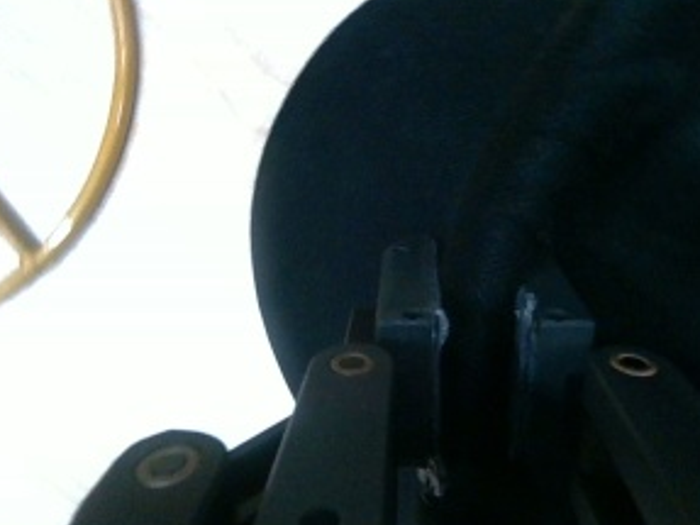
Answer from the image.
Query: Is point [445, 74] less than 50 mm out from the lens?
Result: nope
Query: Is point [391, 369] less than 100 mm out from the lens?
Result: yep
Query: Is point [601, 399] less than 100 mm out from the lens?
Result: yep
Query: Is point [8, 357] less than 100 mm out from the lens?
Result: nope
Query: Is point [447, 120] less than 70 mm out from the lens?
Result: nope
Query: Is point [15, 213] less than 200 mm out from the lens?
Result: yep
